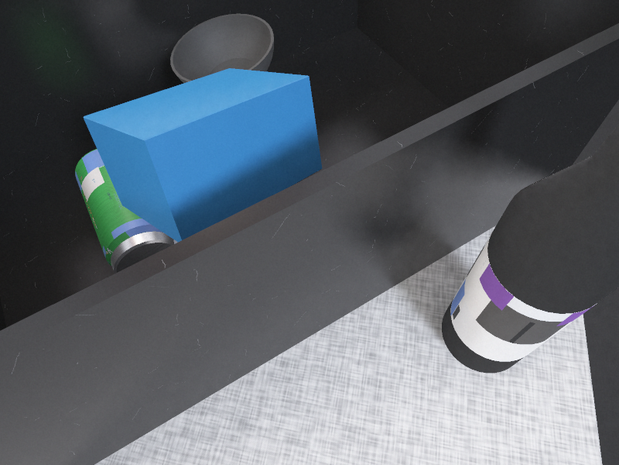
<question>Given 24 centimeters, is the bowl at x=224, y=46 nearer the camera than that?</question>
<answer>no</answer>
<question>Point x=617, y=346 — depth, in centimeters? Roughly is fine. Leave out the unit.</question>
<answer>121</answer>
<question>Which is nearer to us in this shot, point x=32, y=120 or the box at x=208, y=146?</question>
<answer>box at x=208, y=146</answer>
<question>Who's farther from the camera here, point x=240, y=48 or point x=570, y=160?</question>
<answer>point x=240, y=48</answer>
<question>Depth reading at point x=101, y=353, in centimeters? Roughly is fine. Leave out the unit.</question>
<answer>24</answer>
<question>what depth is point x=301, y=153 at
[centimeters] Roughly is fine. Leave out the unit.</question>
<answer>35</answer>
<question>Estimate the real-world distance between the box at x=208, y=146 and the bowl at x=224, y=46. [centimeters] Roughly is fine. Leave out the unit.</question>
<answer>31</answer>
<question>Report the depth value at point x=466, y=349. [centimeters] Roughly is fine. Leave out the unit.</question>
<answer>37</answer>
